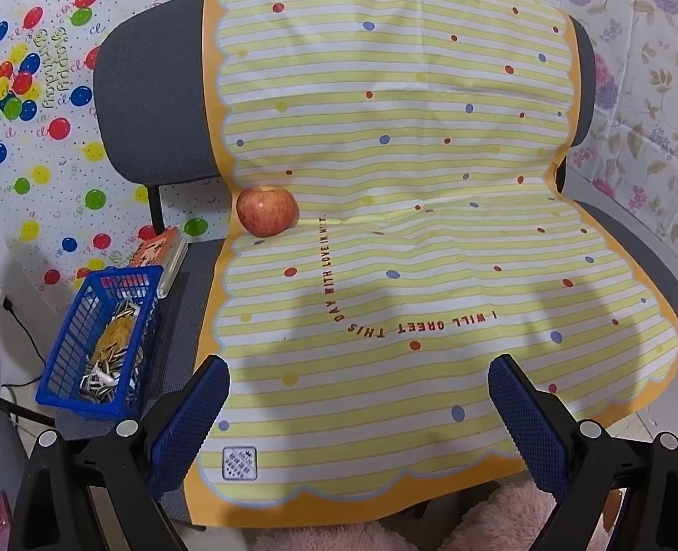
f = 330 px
Distance between the surface at [529, 17] and the red-yellow apple @ [267, 212] please
=> 516 mm
Tell me the distance from the viewpoint to the red-yellow apple @ [267, 212].
=> 412 mm
is the surface at [235, 416] behind the surface at [529, 17] depth-wise
=> No
how far away is the surface at [283, 100] from the camera in this shot
=> 364 mm
Is the surface at [628, 296] nearer to the point the photo was taken from than the surface at [529, 169]?
=> Yes
Does the surface at [249, 259] fall at a range of less than 300 mm from the camera?
=> No
